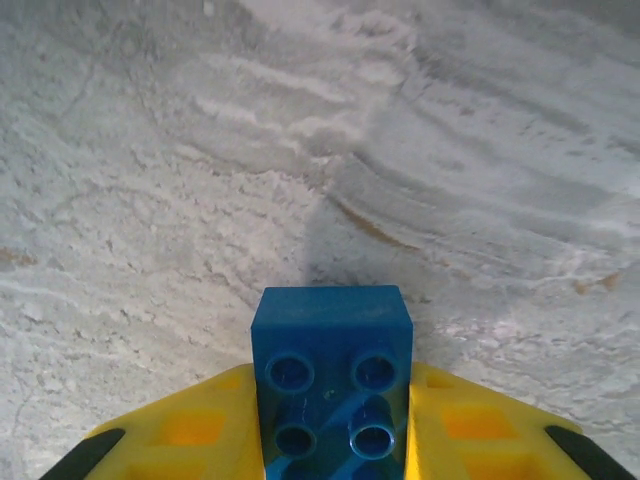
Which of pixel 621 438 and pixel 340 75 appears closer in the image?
pixel 340 75

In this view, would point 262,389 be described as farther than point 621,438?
No

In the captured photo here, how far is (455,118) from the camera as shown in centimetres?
8.9

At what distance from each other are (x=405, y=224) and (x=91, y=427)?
102 millimetres

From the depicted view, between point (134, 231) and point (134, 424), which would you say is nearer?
point (134, 424)

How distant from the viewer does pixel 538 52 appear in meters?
0.086

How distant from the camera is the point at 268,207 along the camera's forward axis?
9.3 centimetres

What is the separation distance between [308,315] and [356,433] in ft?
0.081

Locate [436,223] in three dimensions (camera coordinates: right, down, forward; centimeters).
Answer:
(2.7, -0.4, 9.5)

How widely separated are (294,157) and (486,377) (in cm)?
7.8

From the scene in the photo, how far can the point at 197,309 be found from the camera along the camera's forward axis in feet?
0.328

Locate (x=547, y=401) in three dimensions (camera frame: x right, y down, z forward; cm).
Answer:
(6.2, 4.5, 10.9)

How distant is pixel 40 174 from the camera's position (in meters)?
0.091

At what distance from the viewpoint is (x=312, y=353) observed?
0.079m

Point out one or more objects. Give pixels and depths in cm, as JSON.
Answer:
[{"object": "blue brick", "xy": [330, 371], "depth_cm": 7.9}]

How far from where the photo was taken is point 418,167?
9.2 centimetres

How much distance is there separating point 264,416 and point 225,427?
1.6 centimetres

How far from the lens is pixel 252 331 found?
3.09 inches
